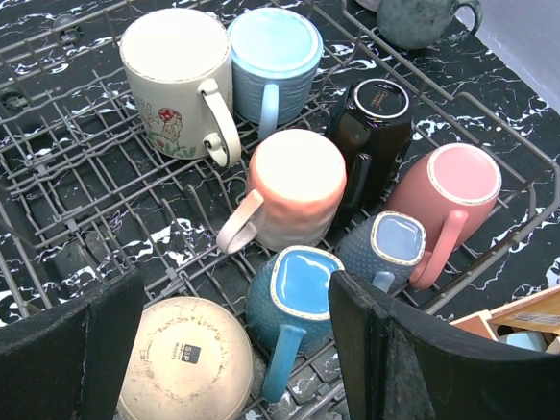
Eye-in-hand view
Question: If the arms must not cross, with one working from the image's left and the other from its right, which object goes to the right arm, the pink mug at 450,191 or the light blue mug at 287,305?
A: the pink mug B: the light blue mug
Answer: A: the pink mug

Question: Which one, the cup at 176,48 or the pink mug at 450,191, is not the leftmost of the two?
A: the pink mug B: the cup
Answer: A: the pink mug

Question: If the cup at 176,48 were moved to the opposite side of the gripper, would it then be to the left of the gripper from the camera's view?
A: yes B: no
Answer: B: no

